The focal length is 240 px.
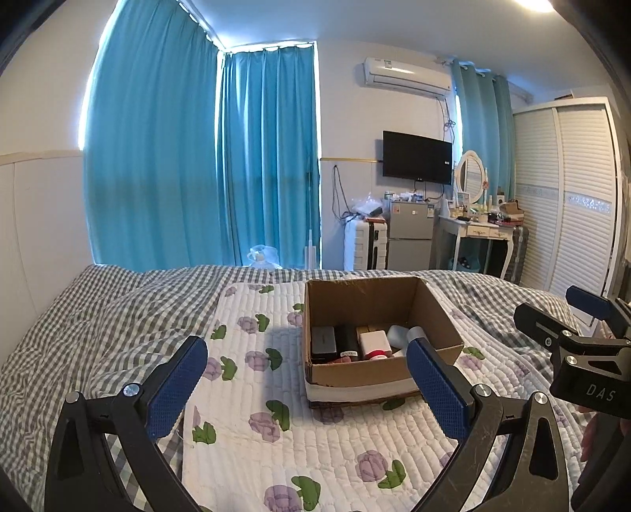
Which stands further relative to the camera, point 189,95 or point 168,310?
point 189,95

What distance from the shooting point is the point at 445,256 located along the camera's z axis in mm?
2044

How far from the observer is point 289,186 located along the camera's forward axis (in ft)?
7.087

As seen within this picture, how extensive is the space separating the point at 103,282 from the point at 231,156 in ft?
6.084

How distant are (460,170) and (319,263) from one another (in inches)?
66.17

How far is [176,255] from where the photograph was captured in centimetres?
136.8

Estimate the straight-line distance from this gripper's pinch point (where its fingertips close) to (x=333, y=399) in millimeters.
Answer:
217

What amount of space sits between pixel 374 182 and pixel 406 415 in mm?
2068

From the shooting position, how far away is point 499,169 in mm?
1796

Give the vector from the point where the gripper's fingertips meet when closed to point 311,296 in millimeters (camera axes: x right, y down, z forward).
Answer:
(10, 14, 295)

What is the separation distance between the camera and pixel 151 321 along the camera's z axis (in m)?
0.370

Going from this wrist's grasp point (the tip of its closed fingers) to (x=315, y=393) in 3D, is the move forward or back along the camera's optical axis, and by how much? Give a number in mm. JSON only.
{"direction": "forward", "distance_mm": 156}

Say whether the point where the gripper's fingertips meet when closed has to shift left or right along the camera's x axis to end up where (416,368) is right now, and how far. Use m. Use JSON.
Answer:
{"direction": "right", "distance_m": 0.049}

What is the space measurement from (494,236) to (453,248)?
433 millimetres

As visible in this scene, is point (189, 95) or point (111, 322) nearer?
point (111, 322)

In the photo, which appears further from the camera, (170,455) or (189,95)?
(189,95)

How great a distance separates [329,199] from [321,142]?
21.29 inches

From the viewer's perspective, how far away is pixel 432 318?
369 millimetres

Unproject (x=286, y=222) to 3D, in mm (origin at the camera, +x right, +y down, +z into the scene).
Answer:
(-181, -439, 2258)

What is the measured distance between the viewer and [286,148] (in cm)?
204.3

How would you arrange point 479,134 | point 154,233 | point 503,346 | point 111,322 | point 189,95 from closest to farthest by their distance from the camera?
point 503,346 → point 111,322 → point 154,233 → point 189,95 → point 479,134

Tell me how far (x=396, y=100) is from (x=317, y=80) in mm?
774

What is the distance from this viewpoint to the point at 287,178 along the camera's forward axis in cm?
213.3

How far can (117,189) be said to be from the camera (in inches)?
32.93

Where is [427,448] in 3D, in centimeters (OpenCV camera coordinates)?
(16.2, 23.9, 22.7)

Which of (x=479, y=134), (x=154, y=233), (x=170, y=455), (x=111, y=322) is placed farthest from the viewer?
(x=479, y=134)

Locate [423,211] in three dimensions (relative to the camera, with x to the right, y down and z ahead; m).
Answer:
(0.940, -0.465, 1.747)
